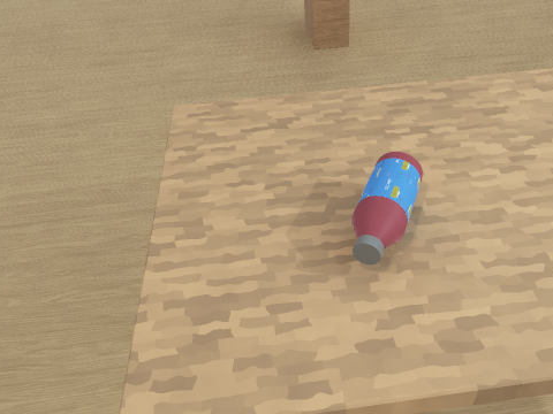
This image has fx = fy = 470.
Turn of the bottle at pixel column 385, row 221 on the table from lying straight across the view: 66°
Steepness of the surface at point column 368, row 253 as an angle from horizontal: 90°
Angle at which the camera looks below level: 40°
